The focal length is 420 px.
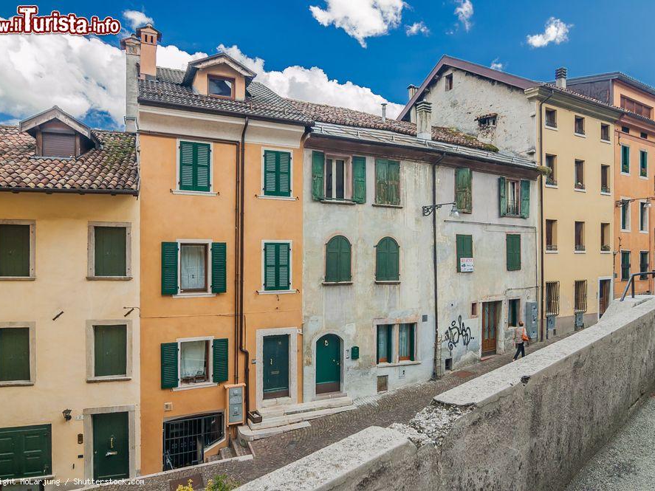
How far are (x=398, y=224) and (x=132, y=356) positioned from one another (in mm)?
10889

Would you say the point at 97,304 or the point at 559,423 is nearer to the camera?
the point at 559,423

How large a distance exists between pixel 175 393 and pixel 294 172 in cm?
865

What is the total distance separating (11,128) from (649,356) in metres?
19.3

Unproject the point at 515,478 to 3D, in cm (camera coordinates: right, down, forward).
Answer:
(143, 177, 317)

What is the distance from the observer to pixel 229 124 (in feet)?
47.8

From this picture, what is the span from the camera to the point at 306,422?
47.5ft

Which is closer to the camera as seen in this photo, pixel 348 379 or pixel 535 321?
pixel 348 379

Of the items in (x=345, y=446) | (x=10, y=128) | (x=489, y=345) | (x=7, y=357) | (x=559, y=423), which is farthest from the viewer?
(x=489, y=345)

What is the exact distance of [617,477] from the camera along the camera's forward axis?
370 cm

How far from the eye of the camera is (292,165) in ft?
51.1

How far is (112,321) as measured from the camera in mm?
13381

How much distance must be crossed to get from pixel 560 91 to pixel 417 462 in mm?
24728

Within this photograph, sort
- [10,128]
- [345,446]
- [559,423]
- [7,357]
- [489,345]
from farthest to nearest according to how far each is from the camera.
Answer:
[489,345]
[10,128]
[7,357]
[559,423]
[345,446]

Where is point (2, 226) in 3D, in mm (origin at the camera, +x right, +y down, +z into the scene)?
(-9648, -572, 12745)

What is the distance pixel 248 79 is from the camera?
53.7 feet

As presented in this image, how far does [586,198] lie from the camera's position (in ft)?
79.4

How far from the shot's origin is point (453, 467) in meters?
2.76

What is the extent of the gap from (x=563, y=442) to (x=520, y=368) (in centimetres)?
80

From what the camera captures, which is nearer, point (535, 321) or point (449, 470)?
point (449, 470)

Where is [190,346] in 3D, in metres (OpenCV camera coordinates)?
(-4.64, 3.44, 14.41)

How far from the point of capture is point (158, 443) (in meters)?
13.7

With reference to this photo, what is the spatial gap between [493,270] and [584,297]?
8.19 m
